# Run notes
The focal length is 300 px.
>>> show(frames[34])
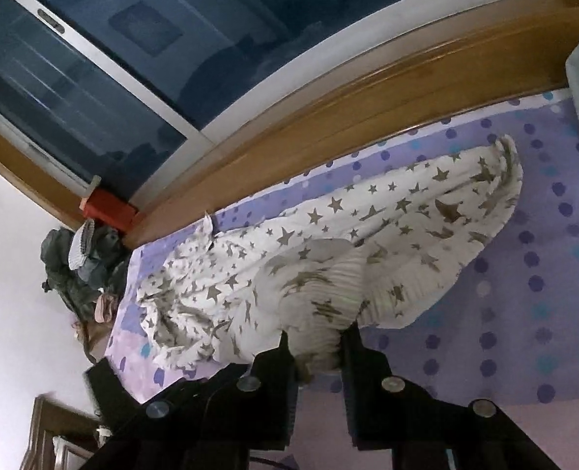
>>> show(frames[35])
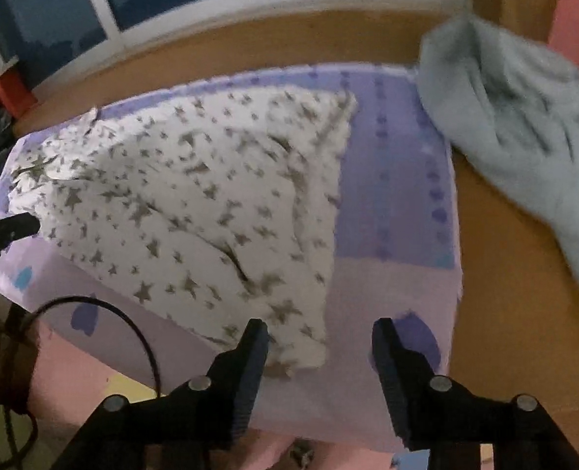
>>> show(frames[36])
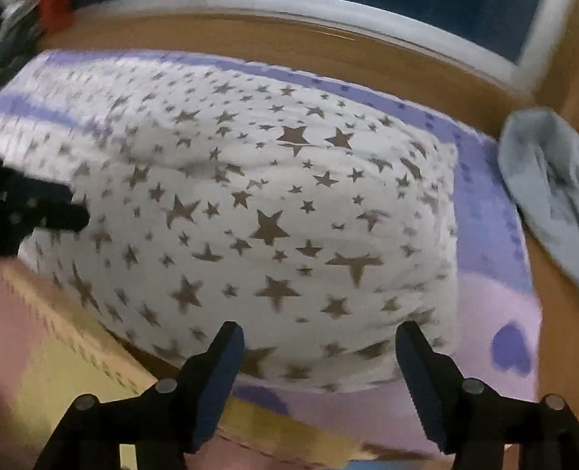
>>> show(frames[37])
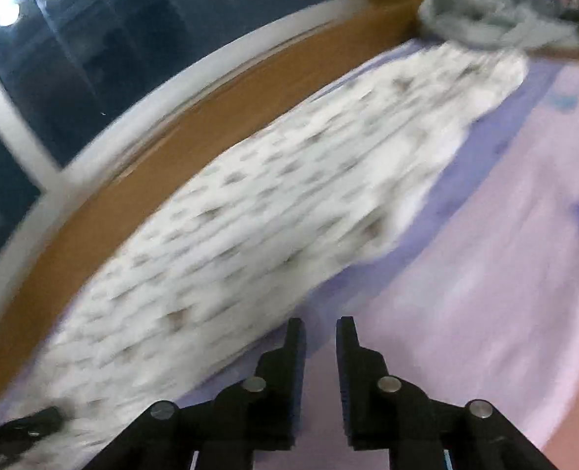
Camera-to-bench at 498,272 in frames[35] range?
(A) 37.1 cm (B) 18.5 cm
(B)

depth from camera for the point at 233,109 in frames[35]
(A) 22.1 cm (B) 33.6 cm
(B)

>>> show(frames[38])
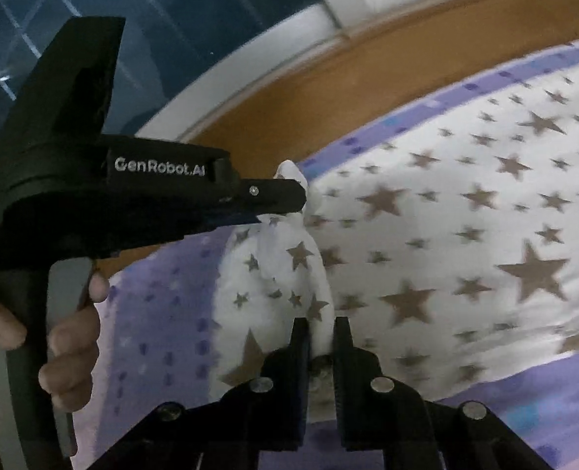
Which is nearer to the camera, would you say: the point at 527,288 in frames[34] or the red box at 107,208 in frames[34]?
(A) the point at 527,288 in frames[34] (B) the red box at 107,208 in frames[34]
(A)

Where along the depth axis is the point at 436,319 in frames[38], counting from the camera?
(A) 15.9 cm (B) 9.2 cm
(A)

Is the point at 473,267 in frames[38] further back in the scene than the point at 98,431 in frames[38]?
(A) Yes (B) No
(B)

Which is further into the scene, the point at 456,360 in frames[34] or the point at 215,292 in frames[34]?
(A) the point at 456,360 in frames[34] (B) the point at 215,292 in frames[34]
(B)

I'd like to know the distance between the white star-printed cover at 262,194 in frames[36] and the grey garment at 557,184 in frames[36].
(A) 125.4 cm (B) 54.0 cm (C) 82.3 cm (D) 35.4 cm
(D)

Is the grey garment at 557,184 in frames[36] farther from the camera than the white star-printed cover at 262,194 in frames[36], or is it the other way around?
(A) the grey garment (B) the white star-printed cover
(A)

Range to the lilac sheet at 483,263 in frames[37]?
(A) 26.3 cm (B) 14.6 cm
(B)

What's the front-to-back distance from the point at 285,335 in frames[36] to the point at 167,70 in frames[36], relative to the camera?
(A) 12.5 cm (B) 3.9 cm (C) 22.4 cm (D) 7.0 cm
(C)

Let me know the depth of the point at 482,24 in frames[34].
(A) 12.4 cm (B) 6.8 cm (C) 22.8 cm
(C)

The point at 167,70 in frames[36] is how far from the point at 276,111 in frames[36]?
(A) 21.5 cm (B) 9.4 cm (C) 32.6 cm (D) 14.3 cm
(A)

